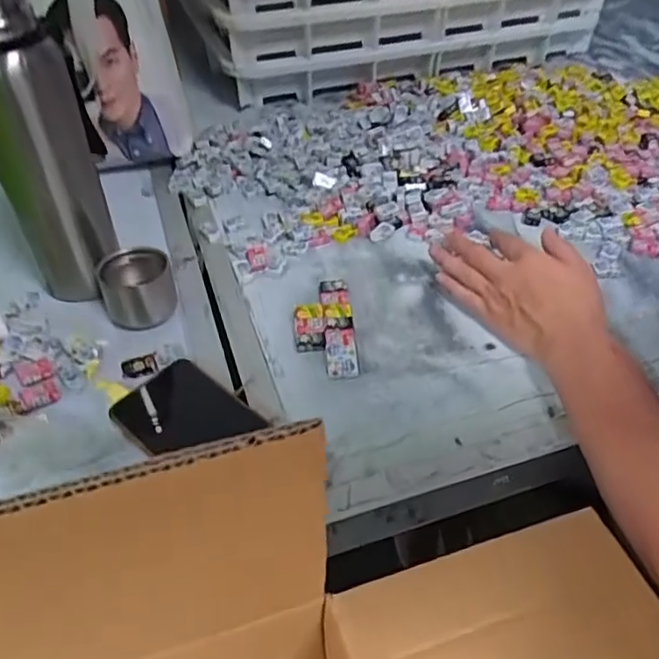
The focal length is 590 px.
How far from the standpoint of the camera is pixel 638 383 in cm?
41.7

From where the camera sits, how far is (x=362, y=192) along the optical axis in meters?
0.645

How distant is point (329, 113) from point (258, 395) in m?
0.526

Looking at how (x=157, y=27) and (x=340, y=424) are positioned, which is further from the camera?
(x=157, y=27)

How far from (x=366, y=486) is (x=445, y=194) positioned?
0.368 m

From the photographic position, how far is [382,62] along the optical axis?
87.7 centimetres

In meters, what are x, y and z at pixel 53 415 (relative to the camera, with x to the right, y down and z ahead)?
(-0.210, 0.065, 0.445)

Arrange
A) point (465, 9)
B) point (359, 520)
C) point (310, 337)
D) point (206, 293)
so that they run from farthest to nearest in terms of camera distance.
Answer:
point (465, 9) > point (206, 293) > point (310, 337) > point (359, 520)

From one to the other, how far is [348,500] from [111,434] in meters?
0.182

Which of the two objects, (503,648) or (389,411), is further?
(389,411)

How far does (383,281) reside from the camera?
22.88 inches

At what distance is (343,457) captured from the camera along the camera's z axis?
1.434 feet

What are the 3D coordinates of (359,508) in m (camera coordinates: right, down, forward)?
(0.021, 0.124, 0.408)

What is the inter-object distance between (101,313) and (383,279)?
268mm

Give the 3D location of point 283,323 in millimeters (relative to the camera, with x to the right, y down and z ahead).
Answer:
(-42, -5, 537)

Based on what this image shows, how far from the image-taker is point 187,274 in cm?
58.8

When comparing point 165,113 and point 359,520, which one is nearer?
point 359,520

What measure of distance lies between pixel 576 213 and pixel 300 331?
0.350 m

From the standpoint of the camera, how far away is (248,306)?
563mm

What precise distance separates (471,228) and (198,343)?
32.7 cm

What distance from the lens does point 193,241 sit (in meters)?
0.622

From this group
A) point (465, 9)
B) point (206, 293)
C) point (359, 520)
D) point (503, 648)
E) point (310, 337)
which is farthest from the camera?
point (465, 9)

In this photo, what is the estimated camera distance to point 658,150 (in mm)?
751
